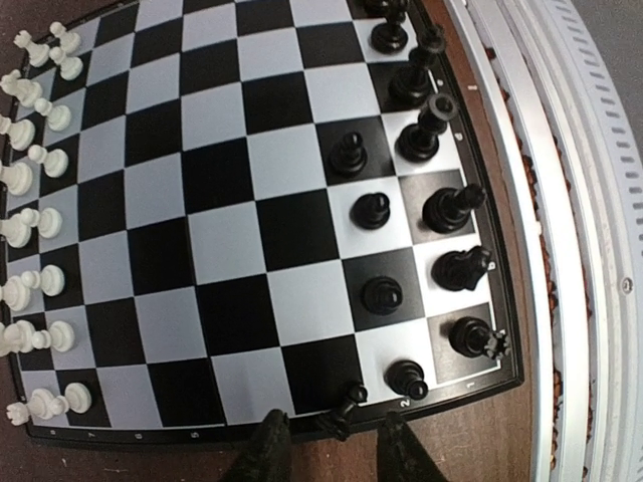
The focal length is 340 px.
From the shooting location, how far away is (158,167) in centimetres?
14.3

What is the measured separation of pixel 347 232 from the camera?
0.142m

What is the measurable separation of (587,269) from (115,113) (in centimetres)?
28.1

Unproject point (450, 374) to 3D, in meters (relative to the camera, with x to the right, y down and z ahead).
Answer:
(0.053, 0.055, 0.138)

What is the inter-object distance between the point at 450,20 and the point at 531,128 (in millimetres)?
88

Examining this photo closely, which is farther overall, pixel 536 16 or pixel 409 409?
pixel 536 16

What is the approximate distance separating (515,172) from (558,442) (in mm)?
165

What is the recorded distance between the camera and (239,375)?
135mm

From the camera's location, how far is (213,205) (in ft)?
0.466

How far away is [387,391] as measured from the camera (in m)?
0.136

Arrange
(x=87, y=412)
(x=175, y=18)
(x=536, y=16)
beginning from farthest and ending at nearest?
(x=536, y=16), (x=175, y=18), (x=87, y=412)

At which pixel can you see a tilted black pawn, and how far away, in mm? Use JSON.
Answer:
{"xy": [342, 407], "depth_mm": 127}

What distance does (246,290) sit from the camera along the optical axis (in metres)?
0.139

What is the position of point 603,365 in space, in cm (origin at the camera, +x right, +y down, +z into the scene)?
(16.8, 7.0, 15.4)

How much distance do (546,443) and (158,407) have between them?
211 millimetres

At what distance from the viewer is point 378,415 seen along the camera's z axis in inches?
5.32

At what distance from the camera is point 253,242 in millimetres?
141

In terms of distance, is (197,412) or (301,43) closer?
(197,412)
